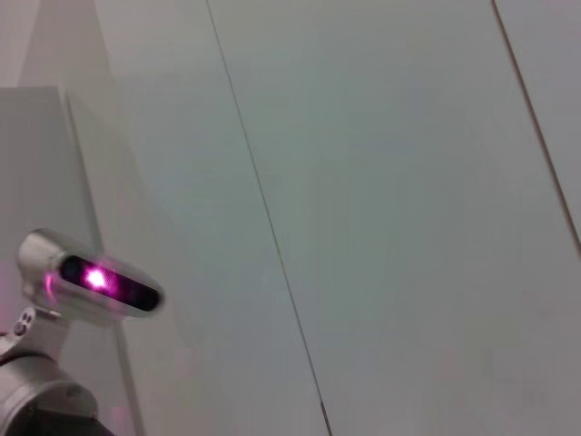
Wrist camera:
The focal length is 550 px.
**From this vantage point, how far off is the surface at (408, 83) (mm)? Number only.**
452

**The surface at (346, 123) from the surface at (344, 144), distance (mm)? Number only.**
19

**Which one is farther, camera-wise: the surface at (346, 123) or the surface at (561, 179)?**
surface at (346, 123)

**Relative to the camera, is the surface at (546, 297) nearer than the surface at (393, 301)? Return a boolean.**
True

